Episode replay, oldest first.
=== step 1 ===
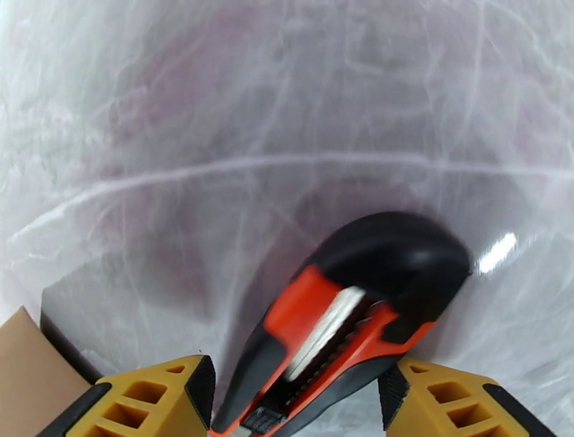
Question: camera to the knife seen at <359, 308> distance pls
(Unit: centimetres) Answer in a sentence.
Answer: The knife seen at <359, 308> has a depth from the camera of 7.6 centimeters.

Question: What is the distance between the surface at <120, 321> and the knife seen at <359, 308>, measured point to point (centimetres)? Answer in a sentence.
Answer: The vector from the surface at <120, 321> to the knife seen at <359, 308> has a length of 11.5 centimeters.

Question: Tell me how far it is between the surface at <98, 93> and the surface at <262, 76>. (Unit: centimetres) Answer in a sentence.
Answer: Measured in 3D, the distance from the surface at <98, 93> to the surface at <262, 76> is 6.4 centimeters.

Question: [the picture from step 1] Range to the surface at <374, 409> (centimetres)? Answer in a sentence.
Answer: The camera sees the surface at <374, 409> at a depth of 10.5 centimeters.

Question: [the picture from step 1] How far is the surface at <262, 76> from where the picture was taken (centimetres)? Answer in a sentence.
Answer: Relative to the camera, the surface at <262, 76> sits at a depth of 7.2 centimeters.

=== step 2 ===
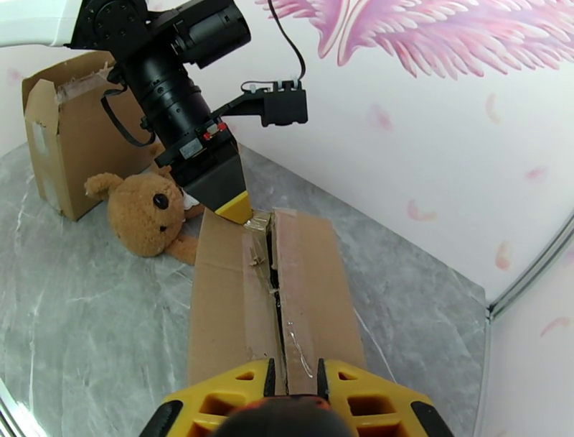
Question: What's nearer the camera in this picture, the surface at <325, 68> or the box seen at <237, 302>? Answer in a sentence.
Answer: In the depth comparison of the surface at <325, 68> and the box seen at <237, 302>, the closer one is the box seen at <237, 302>.

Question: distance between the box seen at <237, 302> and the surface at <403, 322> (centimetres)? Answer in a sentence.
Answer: From the box seen at <237, 302> to the surface at <403, 322> it is 34.5 centimeters.

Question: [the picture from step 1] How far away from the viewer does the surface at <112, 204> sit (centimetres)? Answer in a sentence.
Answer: The surface at <112, 204> is at a depth of 9.8 centimeters.

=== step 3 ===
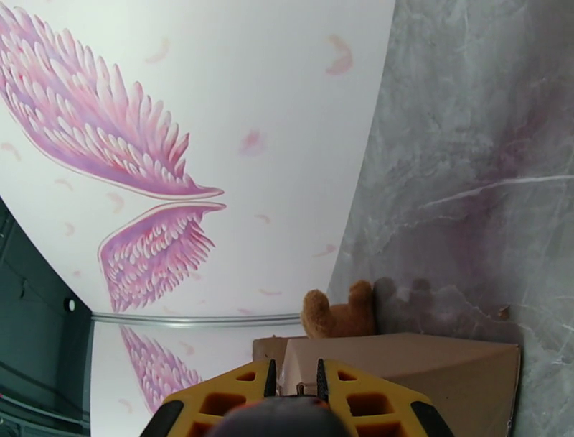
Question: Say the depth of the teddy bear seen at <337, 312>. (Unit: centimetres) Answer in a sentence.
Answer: In camera coordinates, the teddy bear seen at <337, 312> has a depth of 50.5 centimeters.

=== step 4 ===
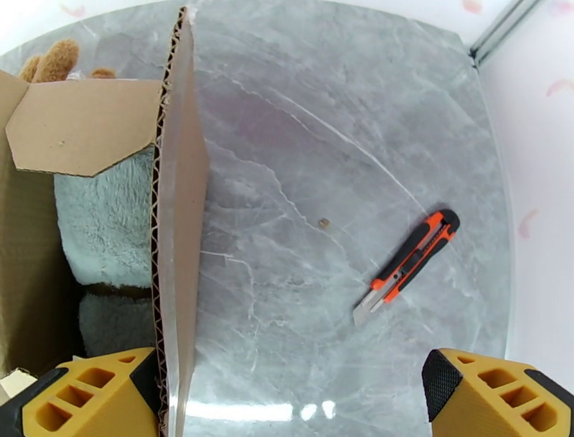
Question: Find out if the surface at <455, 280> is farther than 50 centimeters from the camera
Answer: no

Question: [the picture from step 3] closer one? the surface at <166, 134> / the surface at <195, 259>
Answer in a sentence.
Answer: For the surface at <166, 134> versus the surface at <195, 259>, closer to the camera is the surface at <166, 134>.

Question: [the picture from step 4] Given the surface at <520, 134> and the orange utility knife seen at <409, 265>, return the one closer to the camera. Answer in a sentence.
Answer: Checking the surface at <520, 134> against the orange utility knife seen at <409, 265>, the one with less depth is the orange utility knife seen at <409, 265>.

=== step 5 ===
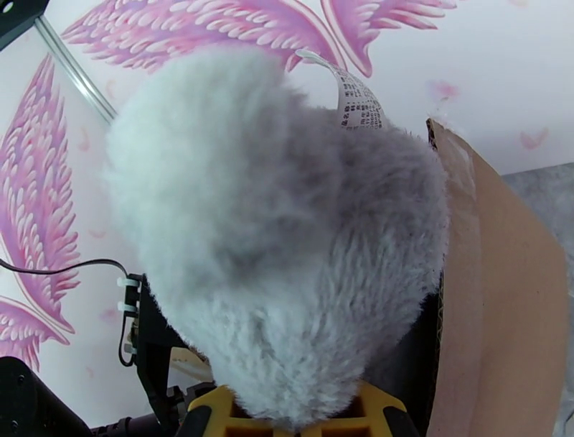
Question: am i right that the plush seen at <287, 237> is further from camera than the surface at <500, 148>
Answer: no

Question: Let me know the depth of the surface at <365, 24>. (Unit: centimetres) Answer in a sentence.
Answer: The camera sees the surface at <365, 24> at a depth of 38.8 centimeters.

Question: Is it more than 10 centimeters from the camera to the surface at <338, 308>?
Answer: no

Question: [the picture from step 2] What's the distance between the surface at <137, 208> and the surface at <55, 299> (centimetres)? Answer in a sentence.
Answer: distance from the surface at <137, 208> to the surface at <55, 299> is roughly 18.1 centimeters

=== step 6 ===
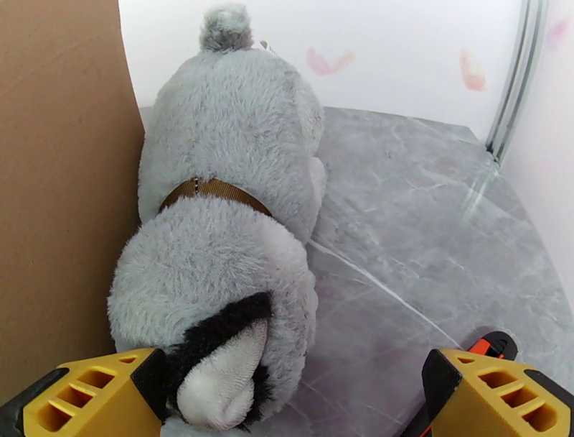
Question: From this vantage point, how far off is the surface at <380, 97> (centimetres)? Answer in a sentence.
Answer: The distance from the camera to the surface at <380, 97> is 41.4 centimeters.

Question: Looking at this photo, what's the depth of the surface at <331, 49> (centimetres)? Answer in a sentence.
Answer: Along the camera's viewing axis, the surface at <331, 49> is 37.0 centimeters out.

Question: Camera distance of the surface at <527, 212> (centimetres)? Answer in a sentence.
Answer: The distance from the camera to the surface at <527, 212> comes out to 28.6 centimeters.

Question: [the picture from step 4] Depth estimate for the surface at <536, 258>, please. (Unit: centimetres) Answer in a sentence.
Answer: The estimated depth of the surface at <536, 258> from the camera is 36.3 centimeters.

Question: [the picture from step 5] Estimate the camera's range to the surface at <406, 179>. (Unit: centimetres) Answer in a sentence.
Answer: In camera coordinates, the surface at <406, 179> has a depth of 6.3 centimeters.

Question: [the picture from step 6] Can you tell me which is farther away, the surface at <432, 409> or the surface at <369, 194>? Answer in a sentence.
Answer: As for the surface at <432, 409> and the surface at <369, 194>, the farther away is the surface at <369, 194>.

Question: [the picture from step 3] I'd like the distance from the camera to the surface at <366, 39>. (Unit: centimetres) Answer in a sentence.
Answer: The range from the camera to the surface at <366, 39> is 37.1 centimeters.

